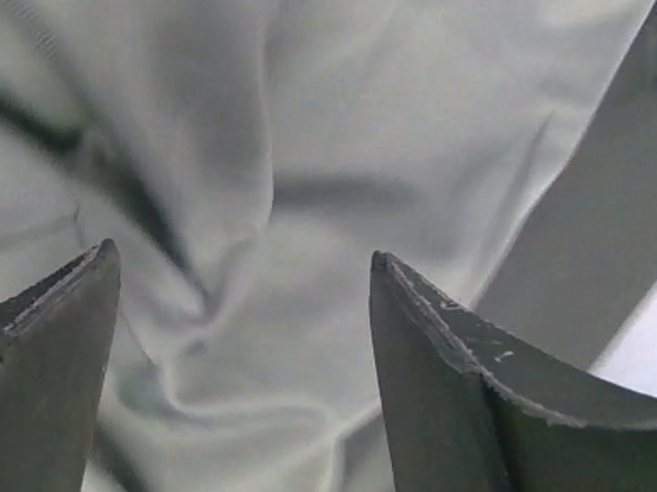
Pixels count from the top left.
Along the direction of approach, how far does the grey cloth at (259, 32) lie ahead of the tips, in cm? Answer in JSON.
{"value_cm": 10.3}

